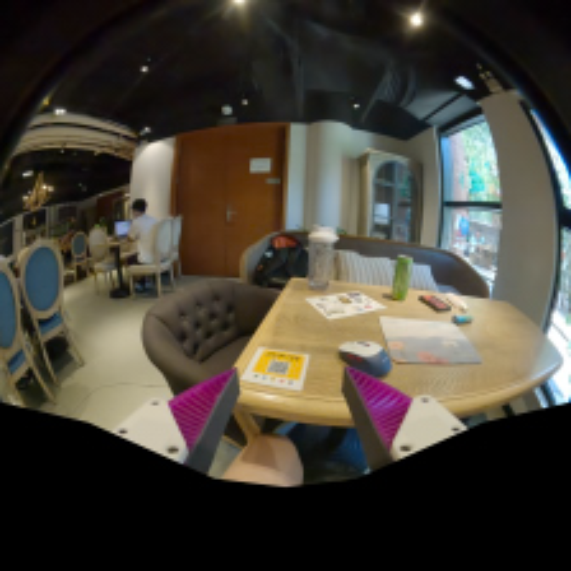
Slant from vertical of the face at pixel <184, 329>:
17°
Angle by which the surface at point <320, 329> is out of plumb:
90°
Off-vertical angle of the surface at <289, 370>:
89°
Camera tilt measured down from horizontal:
19°
